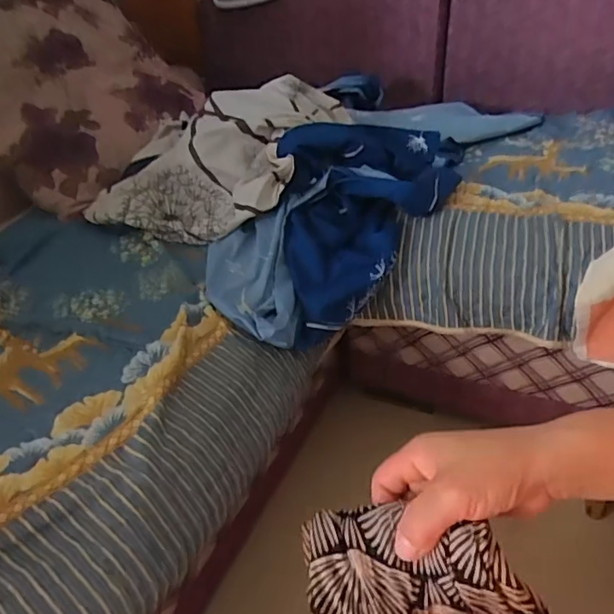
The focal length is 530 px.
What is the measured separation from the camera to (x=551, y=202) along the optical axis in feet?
2.755

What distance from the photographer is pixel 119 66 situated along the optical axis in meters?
1.147

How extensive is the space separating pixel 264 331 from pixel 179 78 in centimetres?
85.4

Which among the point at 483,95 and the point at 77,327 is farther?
the point at 483,95

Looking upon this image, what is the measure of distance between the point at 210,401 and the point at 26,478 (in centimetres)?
20.8

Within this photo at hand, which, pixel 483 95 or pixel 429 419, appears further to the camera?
pixel 483 95

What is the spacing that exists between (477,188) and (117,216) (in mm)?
628

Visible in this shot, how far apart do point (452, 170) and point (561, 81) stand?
1.742 feet

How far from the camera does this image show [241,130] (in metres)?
0.905

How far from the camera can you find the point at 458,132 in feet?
3.584

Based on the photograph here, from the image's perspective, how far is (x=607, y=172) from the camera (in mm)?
920

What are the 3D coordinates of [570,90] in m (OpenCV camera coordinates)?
(0.621, -0.509, 1.246)

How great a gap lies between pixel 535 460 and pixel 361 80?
3.615ft

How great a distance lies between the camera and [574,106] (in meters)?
1.262

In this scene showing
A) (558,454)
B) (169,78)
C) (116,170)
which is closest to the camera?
(558,454)

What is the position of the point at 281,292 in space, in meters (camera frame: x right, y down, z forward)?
(-0.036, -0.021, 0.751)

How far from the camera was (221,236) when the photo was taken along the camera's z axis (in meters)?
0.878

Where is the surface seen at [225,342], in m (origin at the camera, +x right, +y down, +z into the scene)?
(-0.108, 0.047, 0.701)

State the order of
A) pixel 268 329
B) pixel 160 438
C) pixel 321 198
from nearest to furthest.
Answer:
pixel 160 438, pixel 268 329, pixel 321 198

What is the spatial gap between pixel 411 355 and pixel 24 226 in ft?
2.387

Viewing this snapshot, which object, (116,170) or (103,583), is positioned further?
(116,170)

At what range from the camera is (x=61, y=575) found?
1.562 ft

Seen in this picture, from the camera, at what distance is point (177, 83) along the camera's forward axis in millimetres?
1236
